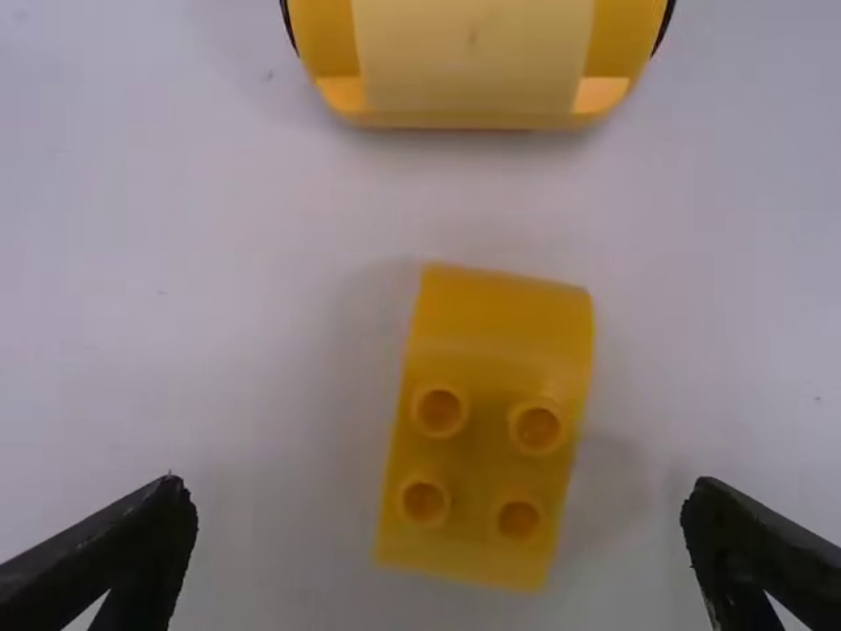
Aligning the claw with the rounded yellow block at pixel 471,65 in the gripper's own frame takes 5 millimetres to the right and 73 millimetres up.
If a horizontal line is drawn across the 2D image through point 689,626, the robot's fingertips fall above it.
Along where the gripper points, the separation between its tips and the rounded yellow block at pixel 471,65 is 11 millimetres.
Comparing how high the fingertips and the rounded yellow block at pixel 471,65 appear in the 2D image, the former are lower.
